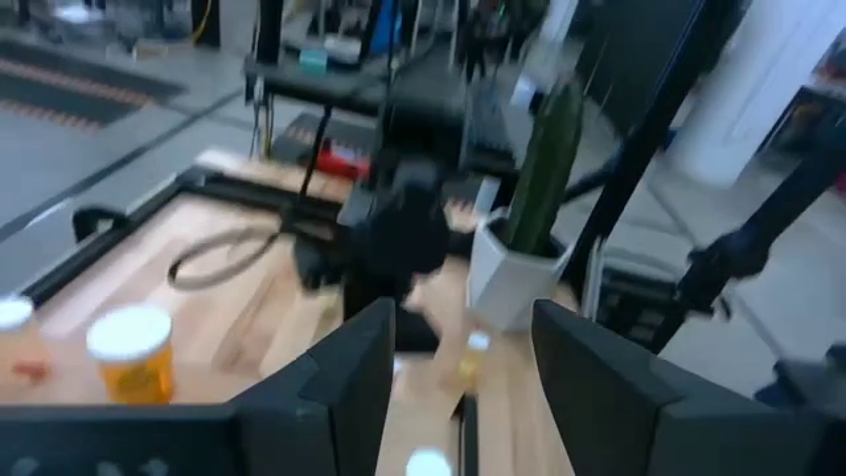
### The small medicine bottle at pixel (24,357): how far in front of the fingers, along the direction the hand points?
159 millimetres

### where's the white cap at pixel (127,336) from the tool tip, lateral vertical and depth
left: 197 millimetres, down: 90 millimetres, forward: 131 millimetres

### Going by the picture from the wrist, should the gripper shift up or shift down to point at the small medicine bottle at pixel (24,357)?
down

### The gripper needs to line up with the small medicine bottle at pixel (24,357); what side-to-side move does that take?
left: 299 millimetres

